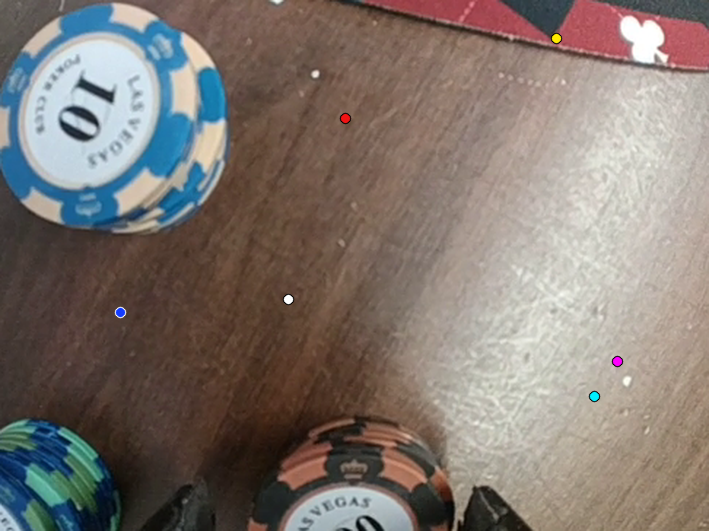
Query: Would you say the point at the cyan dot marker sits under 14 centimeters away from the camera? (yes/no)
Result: yes
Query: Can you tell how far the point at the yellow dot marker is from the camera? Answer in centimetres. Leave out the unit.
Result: 10.3
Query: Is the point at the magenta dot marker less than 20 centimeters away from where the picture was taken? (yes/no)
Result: yes
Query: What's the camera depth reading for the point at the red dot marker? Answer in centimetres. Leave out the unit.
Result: 10.2
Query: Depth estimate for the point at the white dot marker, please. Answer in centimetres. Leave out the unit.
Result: 10.3
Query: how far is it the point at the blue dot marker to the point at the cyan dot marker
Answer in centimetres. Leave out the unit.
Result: 11.5
